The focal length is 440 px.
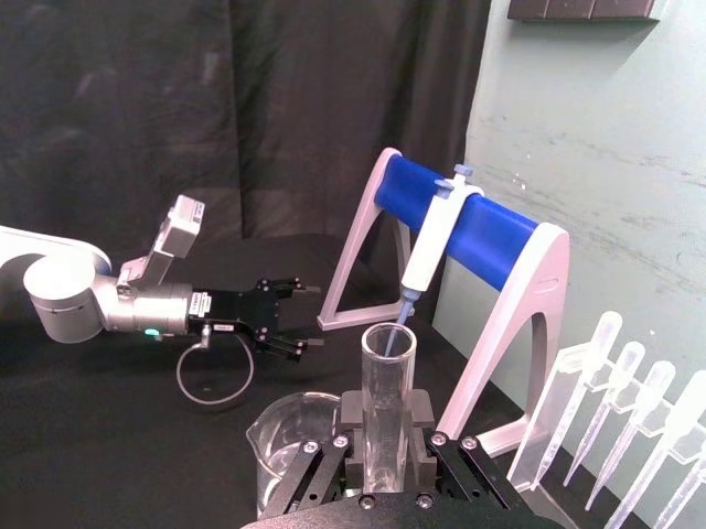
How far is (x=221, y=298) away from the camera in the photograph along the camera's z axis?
490 mm

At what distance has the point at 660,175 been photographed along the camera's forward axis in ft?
2.090

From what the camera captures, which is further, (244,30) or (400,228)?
(244,30)

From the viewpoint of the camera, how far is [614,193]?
698mm

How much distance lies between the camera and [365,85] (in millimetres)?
866

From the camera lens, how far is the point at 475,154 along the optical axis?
95.3 cm

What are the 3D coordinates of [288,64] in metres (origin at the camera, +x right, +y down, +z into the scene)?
(-0.118, -0.372, 0.800)

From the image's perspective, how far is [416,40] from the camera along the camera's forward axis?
84.9 centimetres

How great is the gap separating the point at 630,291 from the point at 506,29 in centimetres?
54.2

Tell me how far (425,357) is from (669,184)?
43.7cm

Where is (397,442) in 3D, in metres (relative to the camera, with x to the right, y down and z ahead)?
(0.015, 0.059, 0.144)

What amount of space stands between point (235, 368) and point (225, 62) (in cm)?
52.4

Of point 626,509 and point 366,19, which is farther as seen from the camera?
point 366,19

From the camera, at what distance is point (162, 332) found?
464mm

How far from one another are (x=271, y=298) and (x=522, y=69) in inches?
26.07

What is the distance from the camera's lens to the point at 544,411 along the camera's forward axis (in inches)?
15.05

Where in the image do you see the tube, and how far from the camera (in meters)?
[386,386], 0.134 meters

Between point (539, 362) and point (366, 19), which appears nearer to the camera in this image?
point (539, 362)
